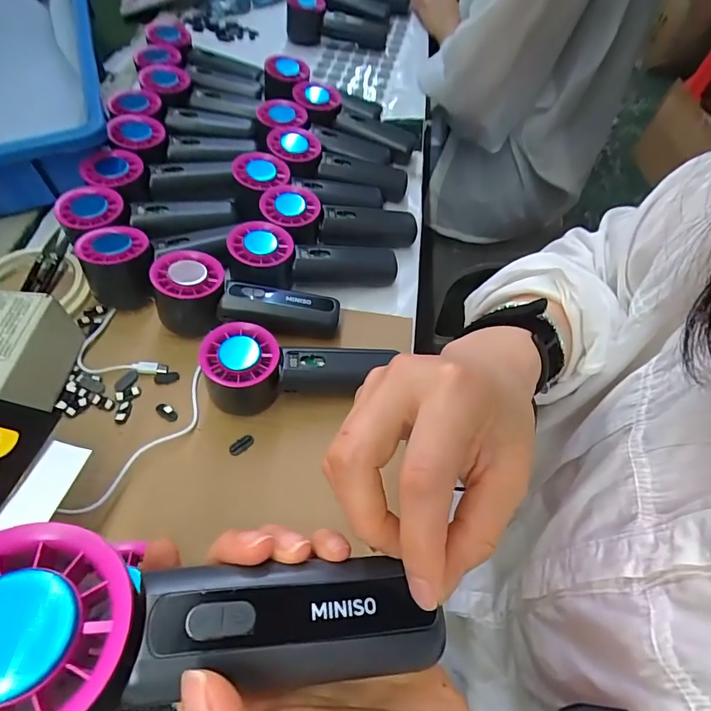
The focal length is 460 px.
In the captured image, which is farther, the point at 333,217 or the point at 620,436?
the point at 333,217

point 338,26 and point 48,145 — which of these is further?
point 338,26

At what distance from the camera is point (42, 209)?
48.0 cm

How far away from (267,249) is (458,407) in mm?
293

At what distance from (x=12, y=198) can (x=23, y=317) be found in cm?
22.4

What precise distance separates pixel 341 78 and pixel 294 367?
532 mm

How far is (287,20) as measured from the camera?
0.668m

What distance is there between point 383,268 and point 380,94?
34.9cm

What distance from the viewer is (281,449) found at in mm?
347

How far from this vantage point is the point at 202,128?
0.527 metres

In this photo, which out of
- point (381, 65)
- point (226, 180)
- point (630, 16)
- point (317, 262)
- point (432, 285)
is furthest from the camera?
point (432, 285)

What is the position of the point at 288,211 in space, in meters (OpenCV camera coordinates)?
(-0.064, -0.138, 0.436)

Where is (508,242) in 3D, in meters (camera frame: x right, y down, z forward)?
(0.293, -0.217, 0.875)

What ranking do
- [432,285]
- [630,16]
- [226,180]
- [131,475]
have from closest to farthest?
[131,475] → [226,180] → [630,16] → [432,285]

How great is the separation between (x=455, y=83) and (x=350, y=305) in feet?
1.364

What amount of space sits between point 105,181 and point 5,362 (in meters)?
0.213

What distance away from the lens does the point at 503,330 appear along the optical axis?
0.832 feet

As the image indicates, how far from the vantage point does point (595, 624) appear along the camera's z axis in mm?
228

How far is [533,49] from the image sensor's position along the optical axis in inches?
22.53

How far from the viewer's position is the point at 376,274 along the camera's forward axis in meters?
0.452

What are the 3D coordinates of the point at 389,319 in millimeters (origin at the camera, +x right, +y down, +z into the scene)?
(33, -35, 446)

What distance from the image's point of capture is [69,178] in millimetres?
461

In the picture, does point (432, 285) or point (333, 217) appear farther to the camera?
point (432, 285)
